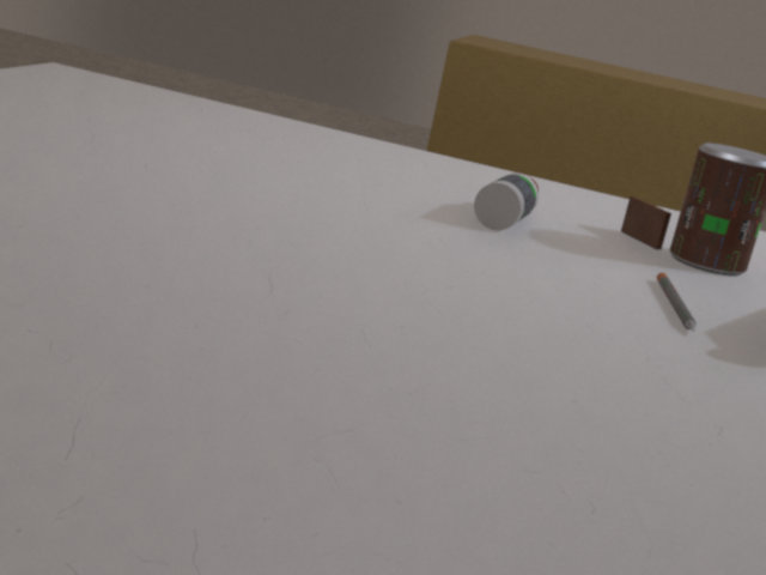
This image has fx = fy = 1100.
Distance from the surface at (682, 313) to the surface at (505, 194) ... 22.4 centimeters
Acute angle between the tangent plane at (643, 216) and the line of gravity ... 0°
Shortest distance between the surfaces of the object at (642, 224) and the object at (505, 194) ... 9.1 centimeters
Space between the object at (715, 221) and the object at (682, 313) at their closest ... 8.6 centimeters
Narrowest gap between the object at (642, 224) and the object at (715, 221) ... 0.8 centimeters
